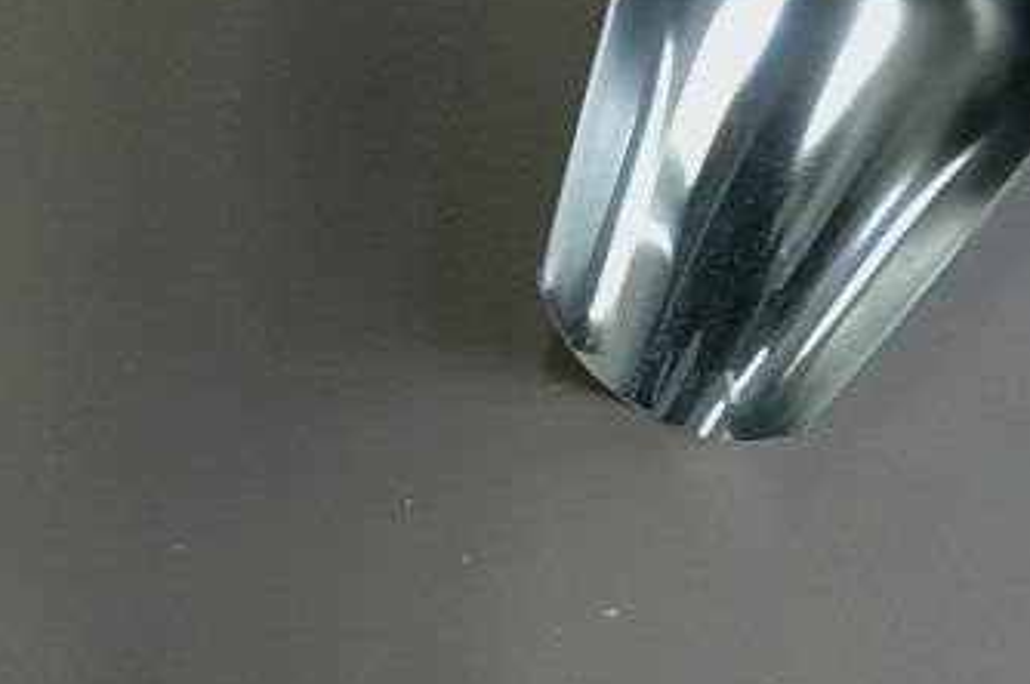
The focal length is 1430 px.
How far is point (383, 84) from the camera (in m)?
0.329
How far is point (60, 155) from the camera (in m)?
0.329
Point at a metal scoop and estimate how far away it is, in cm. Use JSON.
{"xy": [852, 26], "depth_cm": 30.7}
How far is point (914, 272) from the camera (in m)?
0.311
